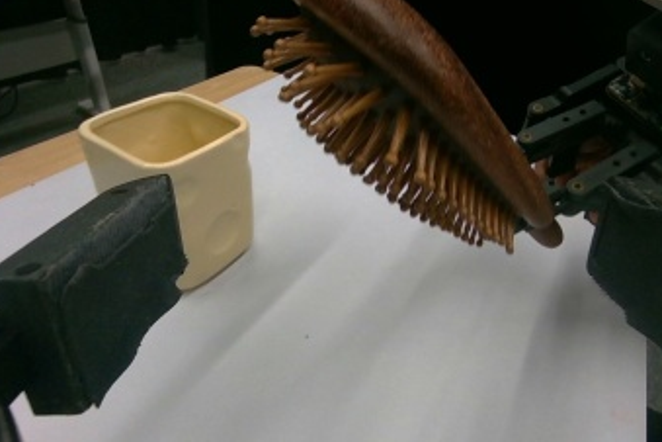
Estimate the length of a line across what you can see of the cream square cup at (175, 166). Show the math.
Physical size ~ 13.3 cm
Edges: (152, 95), (211, 275)
Apparent size = sqrt((211 - 152)**2 + (275 - 95)**2) = 189 px
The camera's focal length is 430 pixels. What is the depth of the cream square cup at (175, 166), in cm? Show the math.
Distance = focal length * physical size / apparent size = 430 * 13.3 / 189 = 30.3 cm
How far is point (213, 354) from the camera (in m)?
0.268
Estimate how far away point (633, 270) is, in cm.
7.8
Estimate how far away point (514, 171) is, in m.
0.144
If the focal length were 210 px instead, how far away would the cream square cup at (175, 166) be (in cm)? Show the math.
Distance = focal length * physical size / apparent size = 210 * 13.3 / 189 = 14.8 cm
